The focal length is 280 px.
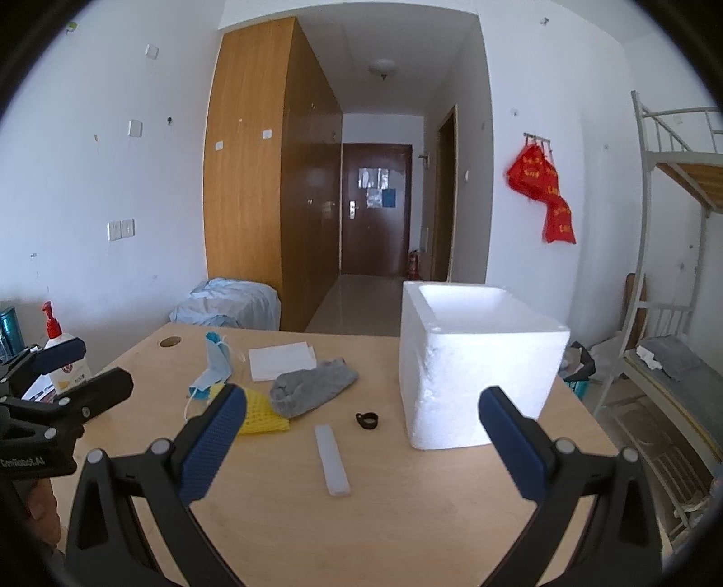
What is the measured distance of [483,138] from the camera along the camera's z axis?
1.394 metres

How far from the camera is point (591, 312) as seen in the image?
5.071 ft

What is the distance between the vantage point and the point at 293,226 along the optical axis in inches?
74.22

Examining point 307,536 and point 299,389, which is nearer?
point 307,536

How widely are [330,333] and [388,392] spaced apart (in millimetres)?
1943

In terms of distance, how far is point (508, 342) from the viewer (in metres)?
0.241

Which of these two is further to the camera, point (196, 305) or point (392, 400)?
point (196, 305)

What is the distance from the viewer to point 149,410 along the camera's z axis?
0.313 metres

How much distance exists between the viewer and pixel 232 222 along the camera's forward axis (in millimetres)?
1618

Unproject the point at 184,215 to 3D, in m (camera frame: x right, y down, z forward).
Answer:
(-1.109, -0.578, 1.397)

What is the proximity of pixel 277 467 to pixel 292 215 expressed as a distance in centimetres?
181.4

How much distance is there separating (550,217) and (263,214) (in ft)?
5.810

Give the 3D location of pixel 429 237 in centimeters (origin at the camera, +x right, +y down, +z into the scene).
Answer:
(82.3, -86.5, 328.1)

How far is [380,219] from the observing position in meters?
3.950

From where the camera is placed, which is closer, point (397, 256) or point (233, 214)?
point (233, 214)

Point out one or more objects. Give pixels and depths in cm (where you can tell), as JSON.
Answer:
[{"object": "bunk bed", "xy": [678, 252]}, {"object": "sock", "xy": [312, 386], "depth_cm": 38.2}, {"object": "mask", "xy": [215, 366], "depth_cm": 43.1}, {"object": "box", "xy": [475, 361], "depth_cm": 24.8}]

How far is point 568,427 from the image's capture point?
295 mm

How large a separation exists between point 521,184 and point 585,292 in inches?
37.31
